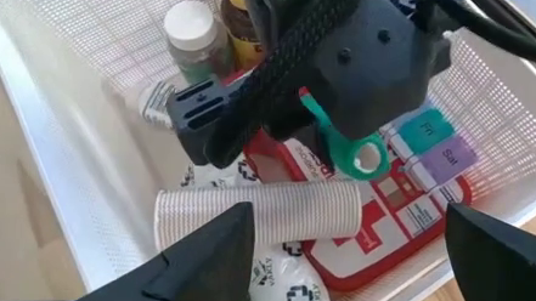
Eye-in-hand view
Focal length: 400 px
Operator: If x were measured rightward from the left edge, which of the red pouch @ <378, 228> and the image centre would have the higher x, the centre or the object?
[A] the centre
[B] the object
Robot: B
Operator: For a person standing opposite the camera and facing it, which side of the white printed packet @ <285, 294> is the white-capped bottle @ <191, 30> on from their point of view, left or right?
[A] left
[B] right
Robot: B
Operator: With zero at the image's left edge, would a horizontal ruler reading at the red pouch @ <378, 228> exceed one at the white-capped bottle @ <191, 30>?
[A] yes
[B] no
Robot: A
